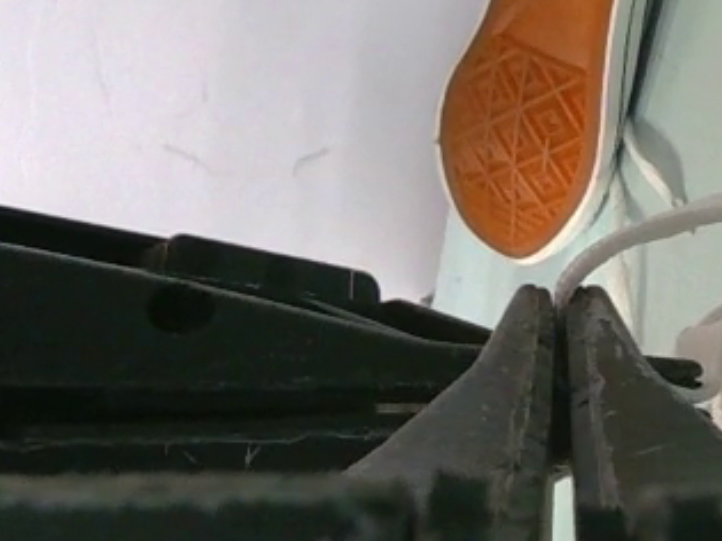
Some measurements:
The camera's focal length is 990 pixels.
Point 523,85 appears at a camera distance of 41.8 cm.
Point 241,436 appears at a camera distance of 15.2 cm.
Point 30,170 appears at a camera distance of 83.6 cm.
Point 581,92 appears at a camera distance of 39.9 cm.
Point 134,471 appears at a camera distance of 15.0 cm.
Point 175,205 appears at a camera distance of 85.5 cm.
